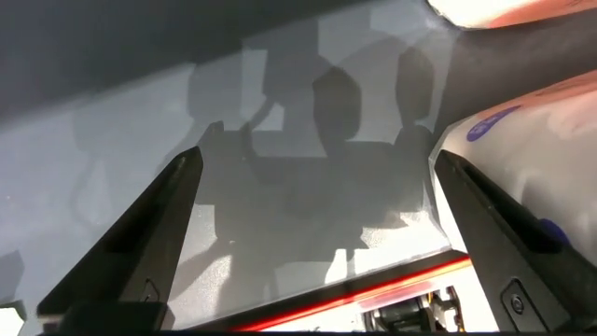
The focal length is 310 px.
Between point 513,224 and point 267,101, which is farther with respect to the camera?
point 267,101

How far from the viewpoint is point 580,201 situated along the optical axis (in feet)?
0.254

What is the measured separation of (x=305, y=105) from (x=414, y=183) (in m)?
0.070

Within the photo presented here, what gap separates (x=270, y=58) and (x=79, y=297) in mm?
134

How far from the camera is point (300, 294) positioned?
167 millimetres

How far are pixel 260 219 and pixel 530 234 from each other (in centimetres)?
11.7

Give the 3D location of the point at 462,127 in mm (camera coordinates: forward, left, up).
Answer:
(140, -75, 20)

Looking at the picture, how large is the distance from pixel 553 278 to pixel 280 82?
0.446ft

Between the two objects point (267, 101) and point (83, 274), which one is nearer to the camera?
point (83, 274)

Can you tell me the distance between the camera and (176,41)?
16.6 cm

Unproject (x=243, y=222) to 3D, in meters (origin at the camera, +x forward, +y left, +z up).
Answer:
(0.166, 0.029, -0.028)

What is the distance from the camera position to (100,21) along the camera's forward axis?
0.549 feet

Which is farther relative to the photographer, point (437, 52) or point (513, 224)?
point (437, 52)

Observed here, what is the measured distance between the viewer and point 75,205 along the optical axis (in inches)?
6.64

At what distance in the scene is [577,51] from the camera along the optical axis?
0.510 ft

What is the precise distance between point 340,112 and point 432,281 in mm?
103

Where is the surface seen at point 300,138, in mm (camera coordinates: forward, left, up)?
(164, -2, 17)

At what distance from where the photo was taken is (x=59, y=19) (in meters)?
0.168

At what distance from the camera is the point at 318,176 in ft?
0.539

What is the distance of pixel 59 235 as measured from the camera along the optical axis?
0.554 feet

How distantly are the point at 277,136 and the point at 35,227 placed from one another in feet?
0.466

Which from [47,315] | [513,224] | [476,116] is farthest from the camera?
[476,116]

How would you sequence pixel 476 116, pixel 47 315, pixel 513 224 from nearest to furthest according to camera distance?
pixel 47 315 < pixel 513 224 < pixel 476 116
